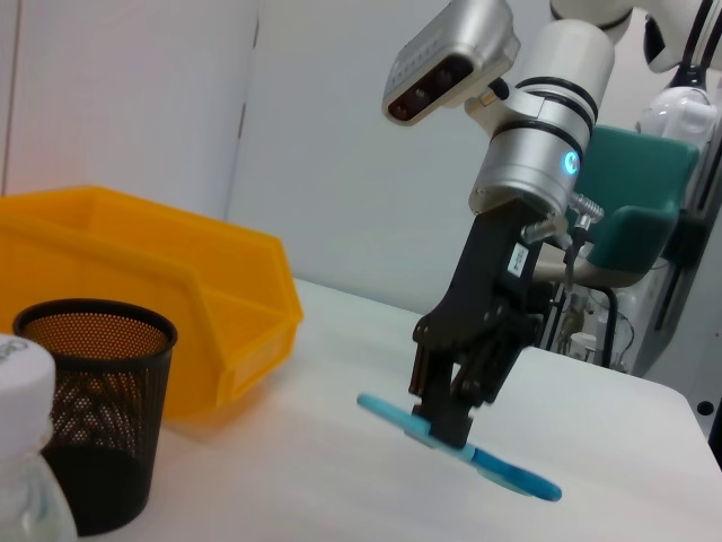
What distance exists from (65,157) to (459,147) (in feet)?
1.476

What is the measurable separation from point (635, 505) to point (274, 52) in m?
0.641

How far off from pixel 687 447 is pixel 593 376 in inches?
5.77

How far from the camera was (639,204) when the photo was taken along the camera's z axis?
163.7 cm

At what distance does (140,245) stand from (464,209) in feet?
1.338

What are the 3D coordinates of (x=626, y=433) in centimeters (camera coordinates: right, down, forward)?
(25.4, 14.8, 64.5)

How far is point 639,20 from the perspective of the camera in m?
2.239

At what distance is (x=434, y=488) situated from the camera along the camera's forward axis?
0.482 m

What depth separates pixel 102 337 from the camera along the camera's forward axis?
1.334 feet

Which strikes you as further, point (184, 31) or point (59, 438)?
point (184, 31)

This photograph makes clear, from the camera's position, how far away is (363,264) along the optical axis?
2.933 feet

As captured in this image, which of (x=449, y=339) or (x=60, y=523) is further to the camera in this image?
(x=449, y=339)

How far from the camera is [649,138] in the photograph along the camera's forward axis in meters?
1.651

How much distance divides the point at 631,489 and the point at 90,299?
42.3 cm

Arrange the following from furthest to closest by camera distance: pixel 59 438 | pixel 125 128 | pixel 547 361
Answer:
pixel 547 361, pixel 125 128, pixel 59 438

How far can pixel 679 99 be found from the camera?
181.8 centimetres

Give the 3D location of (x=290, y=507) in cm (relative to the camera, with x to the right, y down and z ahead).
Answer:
(-3.9, 14.4, 42.6)

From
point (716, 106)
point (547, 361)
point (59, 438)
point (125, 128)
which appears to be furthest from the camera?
point (716, 106)

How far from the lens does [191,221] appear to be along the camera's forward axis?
23.08 inches

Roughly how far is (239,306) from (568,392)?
35.6 cm

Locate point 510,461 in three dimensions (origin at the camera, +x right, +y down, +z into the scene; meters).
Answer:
(0.124, 0.148, 0.543)

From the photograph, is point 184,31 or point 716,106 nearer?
point 184,31

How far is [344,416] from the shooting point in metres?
0.557
